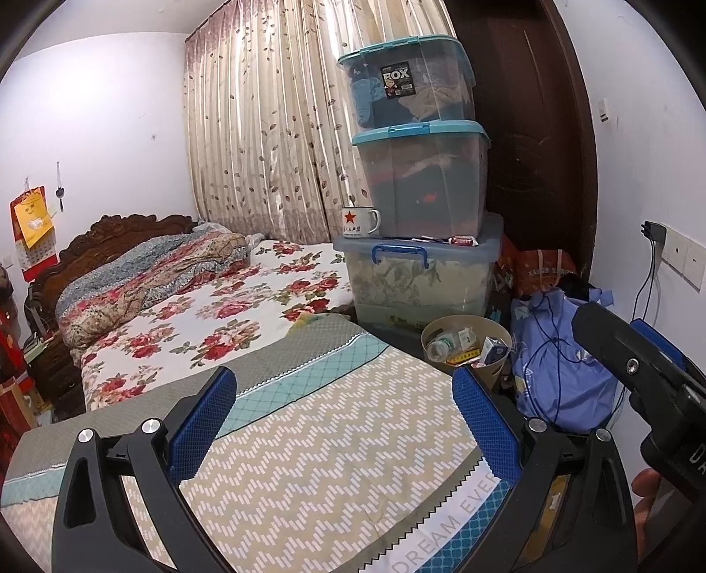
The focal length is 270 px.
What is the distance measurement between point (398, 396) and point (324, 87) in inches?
59.77

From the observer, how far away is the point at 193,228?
2.194 metres

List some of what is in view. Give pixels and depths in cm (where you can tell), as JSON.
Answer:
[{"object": "floral bed", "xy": [211, 309], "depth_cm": 107.7}, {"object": "round beige trash bin", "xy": [498, 374]}, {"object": "blue cloth bag", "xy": [560, 366], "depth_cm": 58.3}, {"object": "clear plastic bottle", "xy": [441, 346]}, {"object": "red packet", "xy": [461, 240], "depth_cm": 60.5}, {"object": "folded zigzag blanket", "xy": [317, 463], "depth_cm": 32.0}]

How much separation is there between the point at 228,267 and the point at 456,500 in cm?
159.0

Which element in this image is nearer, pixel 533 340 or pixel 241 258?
pixel 533 340

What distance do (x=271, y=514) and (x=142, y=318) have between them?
126.6 centimetres

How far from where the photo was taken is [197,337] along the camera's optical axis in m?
0.853

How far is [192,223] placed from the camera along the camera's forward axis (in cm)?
220.0

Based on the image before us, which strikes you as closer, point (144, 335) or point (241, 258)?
point (144, 335)

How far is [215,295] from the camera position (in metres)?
1.228

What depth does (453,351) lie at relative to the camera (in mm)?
513

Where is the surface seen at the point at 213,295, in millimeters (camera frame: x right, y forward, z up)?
(-651, 1218, 4)

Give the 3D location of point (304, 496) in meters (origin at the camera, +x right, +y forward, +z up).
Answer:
(-0.052, 0.271, -0.251)

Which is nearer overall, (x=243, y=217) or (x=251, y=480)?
(x=251, y=480)

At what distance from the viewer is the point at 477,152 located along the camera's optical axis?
0.530m

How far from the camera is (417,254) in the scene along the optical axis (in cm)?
62.2

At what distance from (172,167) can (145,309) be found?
5.162ft

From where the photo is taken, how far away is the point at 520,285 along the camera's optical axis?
3.603 ft
